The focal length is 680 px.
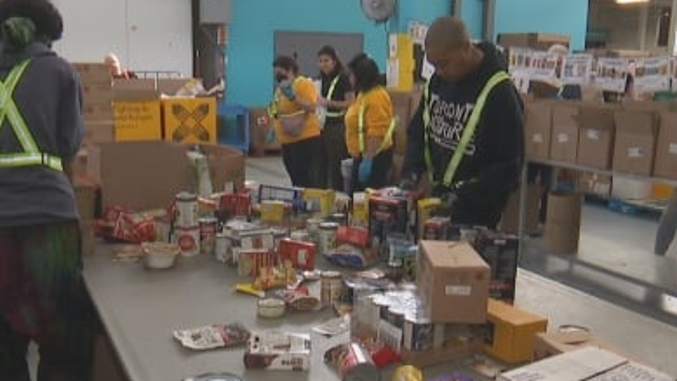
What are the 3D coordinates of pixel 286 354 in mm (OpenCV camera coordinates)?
(-121, 372, 1530)

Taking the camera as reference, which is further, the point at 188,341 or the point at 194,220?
the point at 194,220

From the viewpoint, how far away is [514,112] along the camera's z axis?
2656mm

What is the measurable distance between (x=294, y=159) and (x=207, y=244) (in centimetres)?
340

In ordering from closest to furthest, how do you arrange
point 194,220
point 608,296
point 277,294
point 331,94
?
point 277,294
point 194,220
point 608,296
point 331,94

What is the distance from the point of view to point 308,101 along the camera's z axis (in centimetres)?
562

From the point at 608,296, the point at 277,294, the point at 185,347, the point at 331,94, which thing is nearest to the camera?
the point at 185,347

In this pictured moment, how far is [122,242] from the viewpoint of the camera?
2578mm

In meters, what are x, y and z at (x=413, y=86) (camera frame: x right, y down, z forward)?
(0.79, -1.11, 7.40)

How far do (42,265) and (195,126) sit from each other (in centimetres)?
436

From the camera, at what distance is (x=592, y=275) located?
4.96 m

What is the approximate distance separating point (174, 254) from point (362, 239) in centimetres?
64

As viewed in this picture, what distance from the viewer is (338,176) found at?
21.3 feet

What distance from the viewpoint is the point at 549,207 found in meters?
5.05

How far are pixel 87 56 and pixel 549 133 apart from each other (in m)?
7.31

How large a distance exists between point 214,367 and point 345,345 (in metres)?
0.30

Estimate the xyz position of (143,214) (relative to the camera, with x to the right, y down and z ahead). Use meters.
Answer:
(-0.80, 0.10, 2.73)

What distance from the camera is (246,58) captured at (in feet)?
35.4

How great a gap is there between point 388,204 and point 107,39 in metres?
8.56

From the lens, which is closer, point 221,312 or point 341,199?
point 221,312

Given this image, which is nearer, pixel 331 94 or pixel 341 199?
pixel 341 199

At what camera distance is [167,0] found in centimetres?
1014

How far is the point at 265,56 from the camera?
10941mm
